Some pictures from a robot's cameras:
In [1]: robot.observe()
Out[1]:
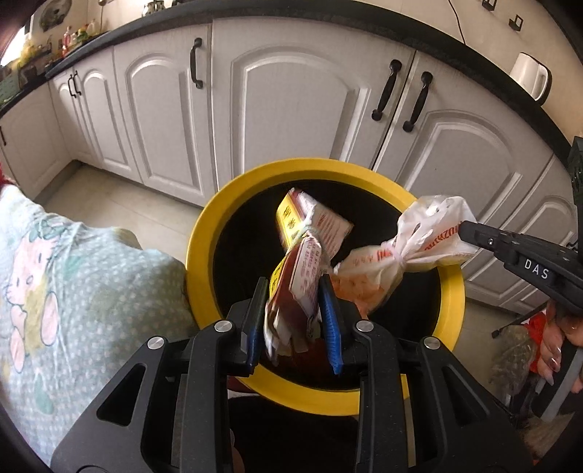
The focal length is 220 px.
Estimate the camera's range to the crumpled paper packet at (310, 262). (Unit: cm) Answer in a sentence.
It's about 11 cm away.
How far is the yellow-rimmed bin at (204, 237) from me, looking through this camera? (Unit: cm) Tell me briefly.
About 18 cm.
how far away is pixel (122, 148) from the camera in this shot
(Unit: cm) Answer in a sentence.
That's 65 cm.
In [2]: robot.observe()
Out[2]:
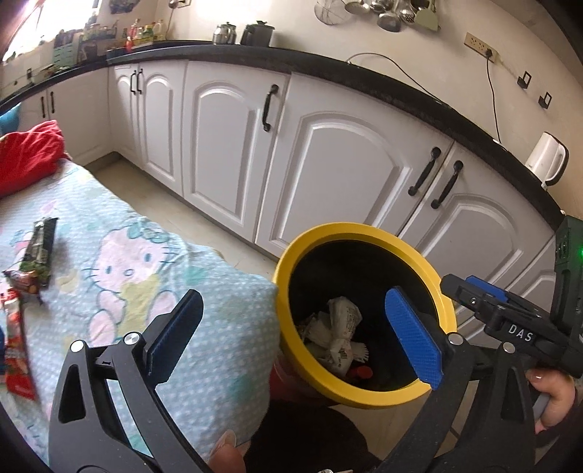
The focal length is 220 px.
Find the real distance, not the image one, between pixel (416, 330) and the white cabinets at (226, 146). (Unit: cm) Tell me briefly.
About 69 cm apart.
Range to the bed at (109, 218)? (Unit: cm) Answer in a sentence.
It's 18 cm away.
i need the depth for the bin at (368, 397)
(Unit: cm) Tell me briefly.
Estimated at 16 cm.
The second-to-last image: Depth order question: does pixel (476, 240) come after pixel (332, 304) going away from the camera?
Yep.
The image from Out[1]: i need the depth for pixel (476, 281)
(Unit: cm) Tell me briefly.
56 cm.
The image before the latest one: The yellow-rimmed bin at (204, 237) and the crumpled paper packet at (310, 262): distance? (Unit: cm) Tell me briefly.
11 cm
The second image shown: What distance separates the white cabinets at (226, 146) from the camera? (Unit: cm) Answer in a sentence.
It's roughly 64 cm from the lens.
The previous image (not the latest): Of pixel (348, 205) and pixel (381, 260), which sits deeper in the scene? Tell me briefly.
Pixel (348, 205), by depth.
